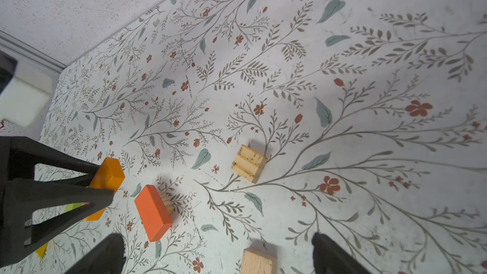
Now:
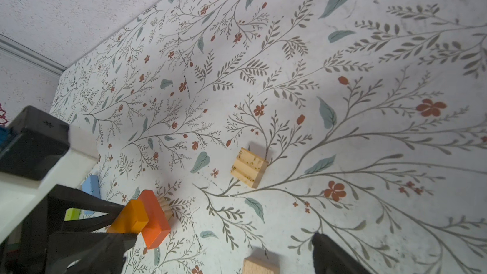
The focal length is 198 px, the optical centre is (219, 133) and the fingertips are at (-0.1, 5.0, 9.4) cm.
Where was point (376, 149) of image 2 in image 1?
[368, 146]
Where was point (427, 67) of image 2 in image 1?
[416, 71]
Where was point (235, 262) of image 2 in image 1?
[235, 254]
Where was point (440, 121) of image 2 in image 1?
[427, 121]
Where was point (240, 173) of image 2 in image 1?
[240, 169]
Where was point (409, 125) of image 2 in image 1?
[399, 124]
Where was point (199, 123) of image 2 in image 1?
[200, 121]
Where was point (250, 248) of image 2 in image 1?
[249, 240]
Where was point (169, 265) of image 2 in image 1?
[170, 258]
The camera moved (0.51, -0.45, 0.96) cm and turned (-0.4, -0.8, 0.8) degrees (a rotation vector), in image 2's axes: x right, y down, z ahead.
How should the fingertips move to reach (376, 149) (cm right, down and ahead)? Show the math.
Same point in image 1: (368, 146)
Lens distortion: small
With the camera's turn undone = (368, 146) rotated by (0.4, 0.8, -0.8) degrees = (372, 143)
Parallax in y = 143 − 149 = -6 px, too small to triangulate
Depth ≈ 16.0 cm
Right of the camera = (x − centre x) × depth ÷ focal length = (376 − 219) × 16.0 ÷ 198 = 12.7 cm
Down from the camera = (y − centre y) × depth ÷ focal length = (149 − 133) × 16.0 ÷ 198 = 1.3 cm
From the fingertips = (right, down, depth) − fingertips = (12.7, 1.3, 16.0) − (-0.1, 5.0, 9.4) = (12.8, -3.7, 6.6) cm
Between the fingers? no
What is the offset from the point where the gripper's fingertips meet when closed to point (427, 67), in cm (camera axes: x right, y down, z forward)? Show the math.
Same point in image 1: (416, 71)
Lens distortion: small
With the camera's turn undone = (416, 71) rotated by (0.4, 0.8, -0.8) degrees = (421, 66)
Parallax in x = 421 − 427 = -6 px, too small to triangulate
Depth ≈ 15.6 cm
Right of the camera ≈ 16.5 cm
Down from the camera ≈ -4.9 cm
From the fingertips = (right, down, depth) − fingertips = (16.5, -4.9, 15.6) − (-0.1, 5.0, 9.4) = (16.6, -9.9, 6.2) cm
Between the fingers? no
